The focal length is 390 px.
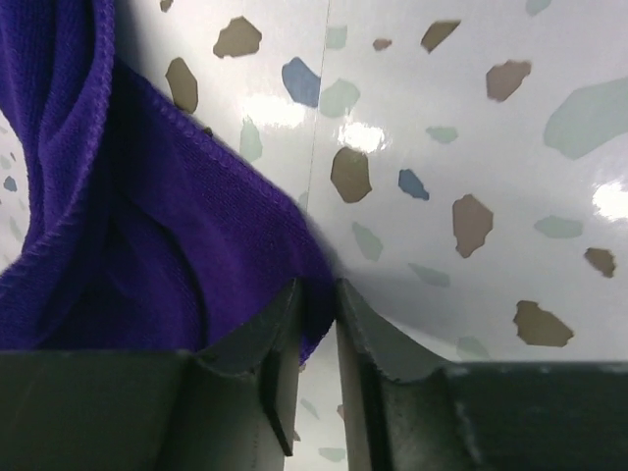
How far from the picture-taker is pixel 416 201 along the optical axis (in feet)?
0.398

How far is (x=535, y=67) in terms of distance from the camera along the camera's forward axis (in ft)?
0.302

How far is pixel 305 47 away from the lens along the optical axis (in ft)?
0.374

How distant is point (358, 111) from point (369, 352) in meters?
0.072

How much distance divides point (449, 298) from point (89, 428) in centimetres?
12.0

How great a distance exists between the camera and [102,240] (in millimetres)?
159

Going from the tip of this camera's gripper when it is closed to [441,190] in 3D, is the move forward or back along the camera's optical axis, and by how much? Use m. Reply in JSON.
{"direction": "back", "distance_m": 0.033}

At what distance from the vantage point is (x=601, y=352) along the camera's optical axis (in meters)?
0.118

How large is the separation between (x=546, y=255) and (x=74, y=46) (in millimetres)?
163

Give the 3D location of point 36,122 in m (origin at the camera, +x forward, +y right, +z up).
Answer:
(0.133, -0.100, 0.042)

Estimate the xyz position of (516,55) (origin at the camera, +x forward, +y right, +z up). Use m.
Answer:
(0.093, 0.047, 0.045)

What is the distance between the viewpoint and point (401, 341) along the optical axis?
8.7 cm

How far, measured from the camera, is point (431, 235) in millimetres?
124

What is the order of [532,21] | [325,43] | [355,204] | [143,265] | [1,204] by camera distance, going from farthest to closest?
[1,204]
[143,265]
[355,204]
[325,43]
[532,21]

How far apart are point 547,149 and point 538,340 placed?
0.063 metres

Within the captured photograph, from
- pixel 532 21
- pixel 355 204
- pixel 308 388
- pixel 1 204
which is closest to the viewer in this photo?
pixel 532 21

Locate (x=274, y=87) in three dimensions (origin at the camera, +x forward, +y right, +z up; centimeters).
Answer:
(12.5, -1.5, 5.0)

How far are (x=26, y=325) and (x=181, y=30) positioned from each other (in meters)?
0.113

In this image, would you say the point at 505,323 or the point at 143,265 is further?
the point at 143,265

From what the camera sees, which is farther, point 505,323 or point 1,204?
point 1,204

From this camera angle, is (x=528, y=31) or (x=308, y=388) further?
(x=308, y=388)

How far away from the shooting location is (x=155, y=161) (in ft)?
0.489

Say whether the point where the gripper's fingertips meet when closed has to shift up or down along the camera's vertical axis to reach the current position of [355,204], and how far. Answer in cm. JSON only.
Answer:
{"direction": "up", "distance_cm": 3.0}

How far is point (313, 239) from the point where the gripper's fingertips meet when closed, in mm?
20

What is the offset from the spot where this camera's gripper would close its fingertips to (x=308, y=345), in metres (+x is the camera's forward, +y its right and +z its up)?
(0.008, -0.004, -0.025)

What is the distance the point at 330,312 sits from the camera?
0.149 metres

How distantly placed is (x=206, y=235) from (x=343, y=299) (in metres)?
0.066
